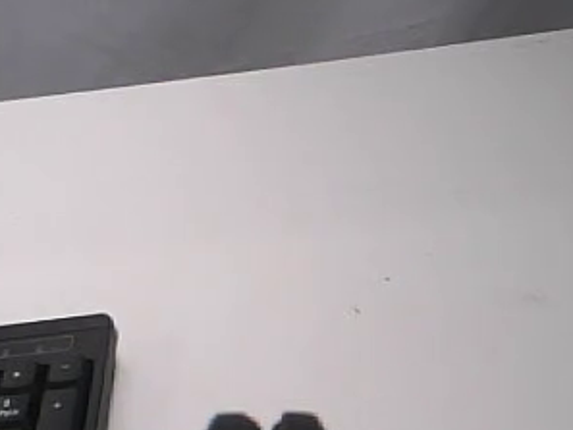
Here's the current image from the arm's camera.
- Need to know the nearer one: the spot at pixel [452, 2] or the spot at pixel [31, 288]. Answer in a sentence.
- Out of the spot at pixel [452, 2] and the spot at pixel [31, 288], closest to the camera is the spot at pixel [31, 288].
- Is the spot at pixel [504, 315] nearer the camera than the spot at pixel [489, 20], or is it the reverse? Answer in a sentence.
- Out of the spot at pixel [504, 315] and the spot at pixel [489, 20], closest to the camera is the spot at pixel [504, 315].
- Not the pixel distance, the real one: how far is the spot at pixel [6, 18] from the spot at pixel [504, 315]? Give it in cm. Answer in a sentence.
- The estimated distance from the spot at pixel [504, 315] to the spot at pixel [6, 18] is 68.5 cm.
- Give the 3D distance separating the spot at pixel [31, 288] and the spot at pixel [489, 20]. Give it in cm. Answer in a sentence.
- The segment joining the spot at pixel [31, 288] and the spot at pixel [489, 20] has a length of 64.4 cm.
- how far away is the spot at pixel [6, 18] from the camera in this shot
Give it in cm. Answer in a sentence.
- The z-distance from the camera to the spot at pixel [6, 18] is 94.5 cm.
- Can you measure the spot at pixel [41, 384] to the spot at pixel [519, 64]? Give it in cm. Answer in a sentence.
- A string stretched from the spot at pixel [41, 384] to the spot at pixel [519, 64] would measure 40.8 cm.
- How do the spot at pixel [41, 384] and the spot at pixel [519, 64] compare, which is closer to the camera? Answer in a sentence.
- Of the spot at pixel [519, 64] and the spot at pixel [41, 384], the one nearer the lens is the spot at pixel [41, 384].
